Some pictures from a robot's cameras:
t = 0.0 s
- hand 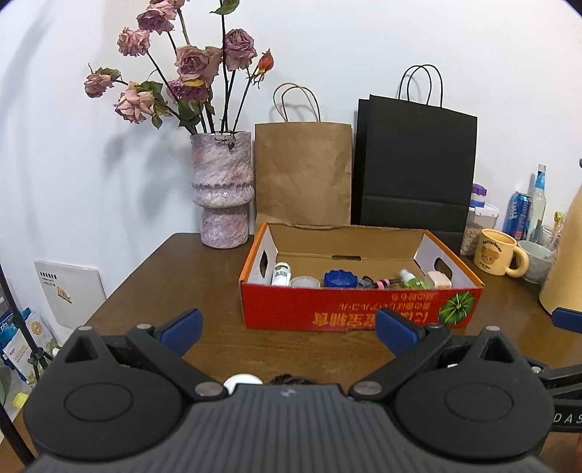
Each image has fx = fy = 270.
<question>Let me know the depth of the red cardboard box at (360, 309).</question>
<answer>It's 319 mm away.</answer>
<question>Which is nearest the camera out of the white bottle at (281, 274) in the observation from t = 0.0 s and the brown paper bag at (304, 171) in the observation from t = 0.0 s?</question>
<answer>The white bottle.</answer>
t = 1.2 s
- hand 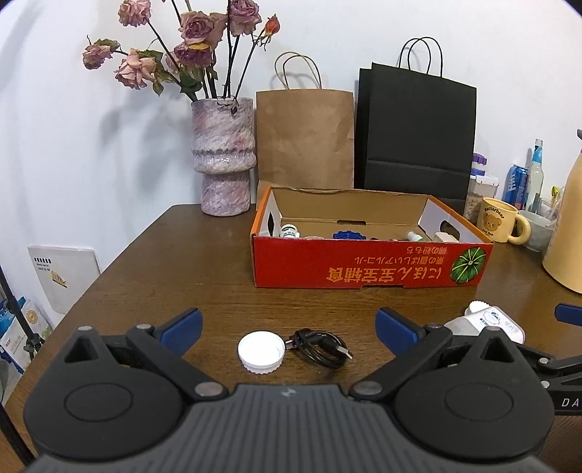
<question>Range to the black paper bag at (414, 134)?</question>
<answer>Depth: 476 mm.</answer>
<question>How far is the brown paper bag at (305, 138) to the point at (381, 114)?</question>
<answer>Roughly 166 mm.</answer>
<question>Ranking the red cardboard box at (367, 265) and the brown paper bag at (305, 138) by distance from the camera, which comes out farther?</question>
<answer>The brown paper bag sits farther back.</answer>
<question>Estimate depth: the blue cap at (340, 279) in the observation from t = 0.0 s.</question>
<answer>Its depth is about 428 mm.</answer>
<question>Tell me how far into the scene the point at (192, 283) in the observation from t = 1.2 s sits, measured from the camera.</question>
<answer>Roughly 341 mm.</answer>
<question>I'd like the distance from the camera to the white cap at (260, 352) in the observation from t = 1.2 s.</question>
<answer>222 mm.</answer>
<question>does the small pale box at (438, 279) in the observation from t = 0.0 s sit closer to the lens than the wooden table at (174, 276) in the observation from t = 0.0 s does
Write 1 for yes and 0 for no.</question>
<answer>1</answer>
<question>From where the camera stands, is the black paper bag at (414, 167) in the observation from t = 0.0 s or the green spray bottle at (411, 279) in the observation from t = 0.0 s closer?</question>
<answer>The green spray bottle is in front.</answer>
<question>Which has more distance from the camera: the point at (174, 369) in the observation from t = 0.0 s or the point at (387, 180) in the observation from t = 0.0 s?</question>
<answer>The point at (387, 180) in the observation from t = 0.0 s sits farther back.</answer>
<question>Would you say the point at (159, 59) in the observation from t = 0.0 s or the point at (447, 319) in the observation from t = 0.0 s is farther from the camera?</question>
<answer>The point at (159, 59) in the observation from t = 0.0 s is deeper.</answer>
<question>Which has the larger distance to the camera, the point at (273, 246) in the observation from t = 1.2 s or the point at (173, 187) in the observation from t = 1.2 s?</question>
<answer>The point at (173, 187) in the observation from t = 1.2 s, by depth.</answer>
